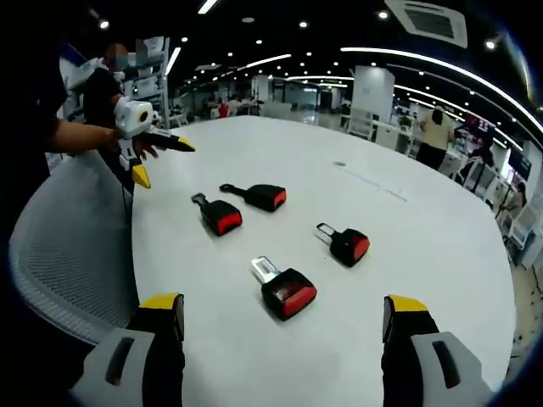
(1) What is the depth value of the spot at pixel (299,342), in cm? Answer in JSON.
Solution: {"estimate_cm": 15}
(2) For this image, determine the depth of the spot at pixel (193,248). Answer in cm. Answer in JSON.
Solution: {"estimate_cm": 26}
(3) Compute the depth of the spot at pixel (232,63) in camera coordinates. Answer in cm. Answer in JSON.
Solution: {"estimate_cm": 489}
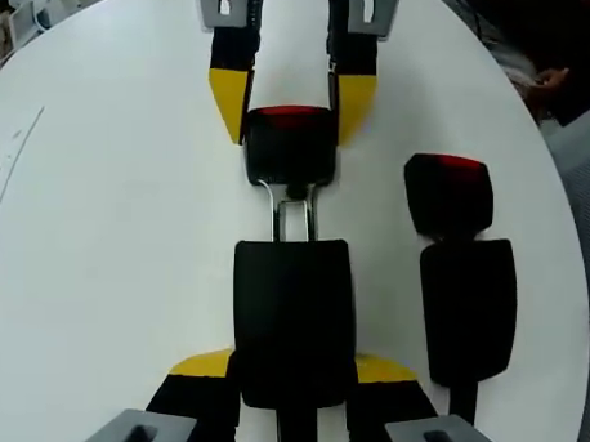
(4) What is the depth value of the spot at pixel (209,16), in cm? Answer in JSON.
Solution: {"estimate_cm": 11}
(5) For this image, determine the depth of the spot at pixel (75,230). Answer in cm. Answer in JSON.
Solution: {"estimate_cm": 15}
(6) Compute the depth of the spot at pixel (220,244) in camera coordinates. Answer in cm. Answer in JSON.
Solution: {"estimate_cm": 15}
